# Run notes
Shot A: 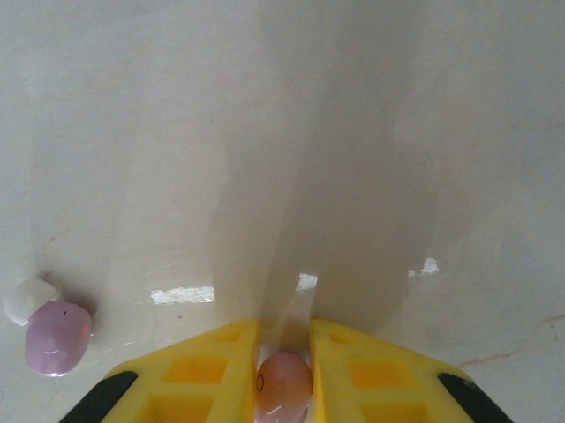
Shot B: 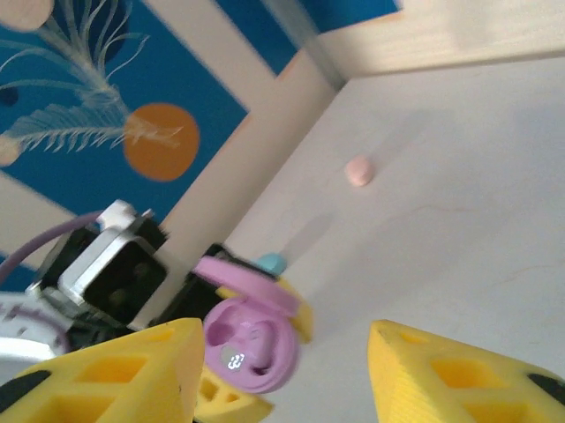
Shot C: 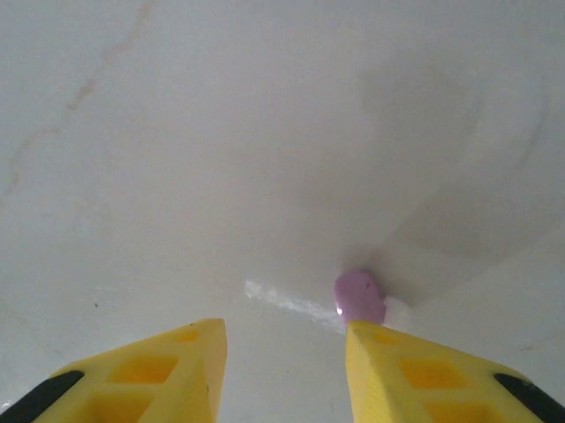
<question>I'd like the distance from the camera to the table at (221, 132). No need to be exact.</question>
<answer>0.12m</answer>
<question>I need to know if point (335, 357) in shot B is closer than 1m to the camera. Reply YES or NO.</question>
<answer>YES</answer>
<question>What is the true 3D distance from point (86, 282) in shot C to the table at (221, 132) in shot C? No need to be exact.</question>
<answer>0.10m</answer>
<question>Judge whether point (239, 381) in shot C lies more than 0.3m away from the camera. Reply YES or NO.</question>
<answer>NO</answer>
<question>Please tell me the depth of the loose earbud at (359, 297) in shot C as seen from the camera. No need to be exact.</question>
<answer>0.11m</answer>
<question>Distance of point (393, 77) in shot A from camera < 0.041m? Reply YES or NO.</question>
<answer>NO</answer>
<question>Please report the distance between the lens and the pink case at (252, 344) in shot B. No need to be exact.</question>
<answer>0.17m</answer>
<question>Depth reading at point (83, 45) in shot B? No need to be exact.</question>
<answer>0.62m</answer>
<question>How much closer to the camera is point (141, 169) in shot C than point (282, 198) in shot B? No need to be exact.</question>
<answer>0.62m</answer>
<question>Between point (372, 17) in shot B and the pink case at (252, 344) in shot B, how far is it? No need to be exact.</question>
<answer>0.72m</answer>
